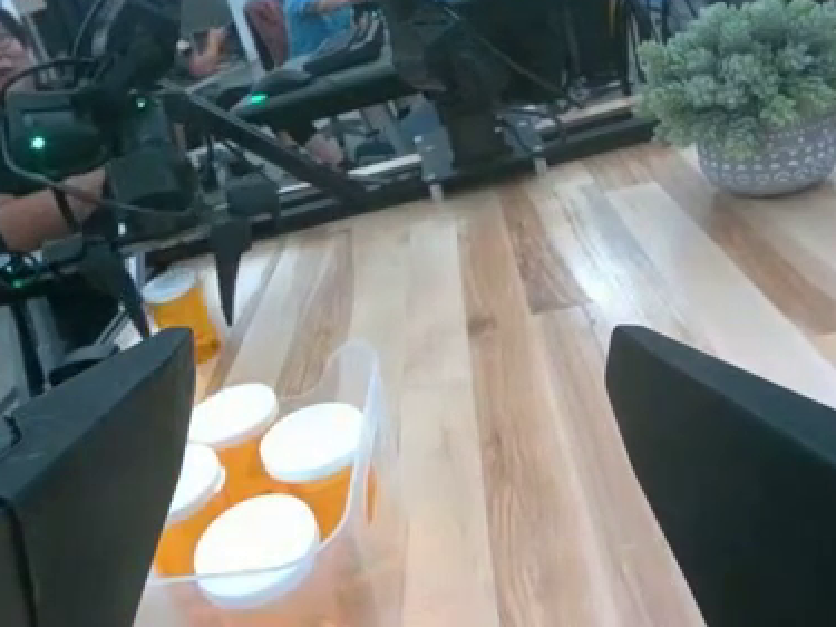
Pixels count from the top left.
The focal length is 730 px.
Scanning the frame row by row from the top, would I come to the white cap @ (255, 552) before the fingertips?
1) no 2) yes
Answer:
1)
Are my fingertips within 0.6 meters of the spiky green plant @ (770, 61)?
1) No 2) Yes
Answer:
2)
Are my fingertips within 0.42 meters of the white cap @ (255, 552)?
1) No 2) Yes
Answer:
2)
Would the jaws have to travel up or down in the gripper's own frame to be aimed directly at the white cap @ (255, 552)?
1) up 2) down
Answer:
2)
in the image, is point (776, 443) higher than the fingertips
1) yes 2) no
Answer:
2)
